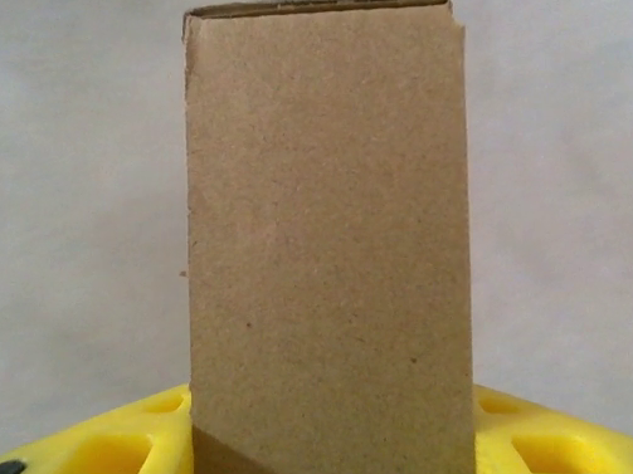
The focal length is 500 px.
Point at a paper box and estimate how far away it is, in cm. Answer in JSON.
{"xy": [330, 259], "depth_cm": 7.1}
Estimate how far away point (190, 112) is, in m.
0.071
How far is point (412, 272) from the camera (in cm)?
7.1
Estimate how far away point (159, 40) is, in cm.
23.6
